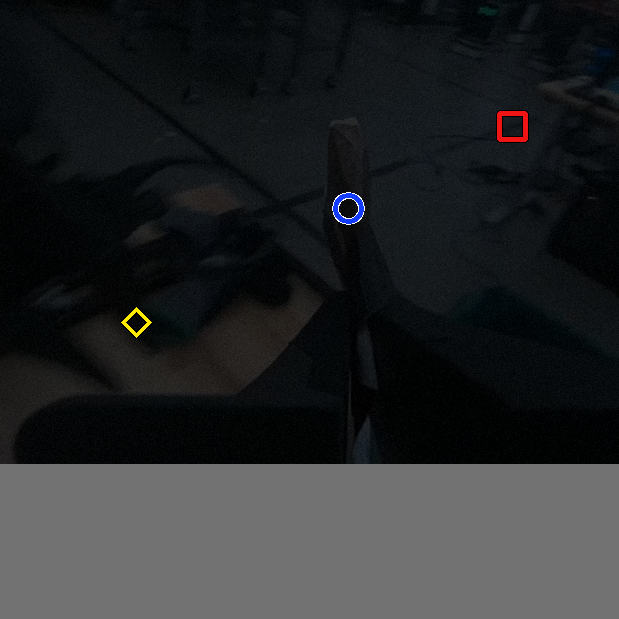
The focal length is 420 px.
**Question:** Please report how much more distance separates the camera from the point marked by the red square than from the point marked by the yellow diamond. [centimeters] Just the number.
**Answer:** 362

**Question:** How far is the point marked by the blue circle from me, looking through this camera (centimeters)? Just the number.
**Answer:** 9

